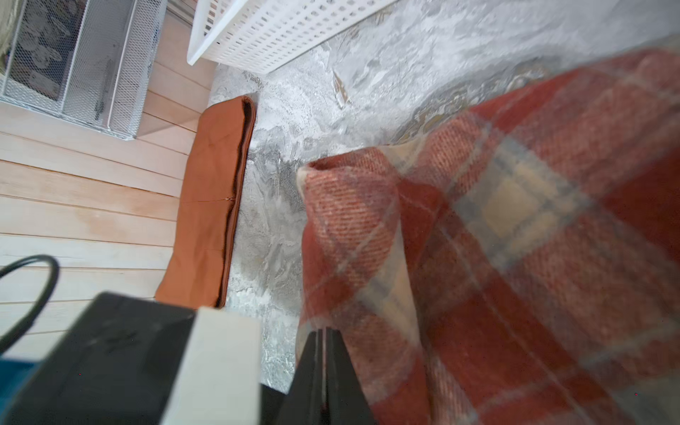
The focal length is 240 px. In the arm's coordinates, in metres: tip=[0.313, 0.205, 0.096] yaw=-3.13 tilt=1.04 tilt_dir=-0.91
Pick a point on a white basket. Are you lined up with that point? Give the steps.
White basket: pixel (249, 34)
Going straight down, the gripper lands at: (330, 345)
Offset right in the image ≈ -0.135 m
Offset up in the image ≈ 0.276 m
Image right, in the arm's axes = (cos(yaw), sin(yaw)) = (cos(-3.13), sin(-3.13)) = (-1.000, -0.012)
Image up, in the arm's axes = (-sin(yaw), cos(yaw)) = (0.012, -1.000)
Move = offset right × image right + offset up × image up = -0.135 × (-1.000, -0.012) + 0.276 × (0.012, -1.000) = (0.138, -0.274) m
Goal = tip + move = (0.313, 0.205) + (0.138, -0.274) = (0.451, -0.069) m
Length of the move = √(0.138² + (-0.274)²) = 0.307 m
Lined up (within 0.02 m)? 0.307 ≥ 0.02, so no
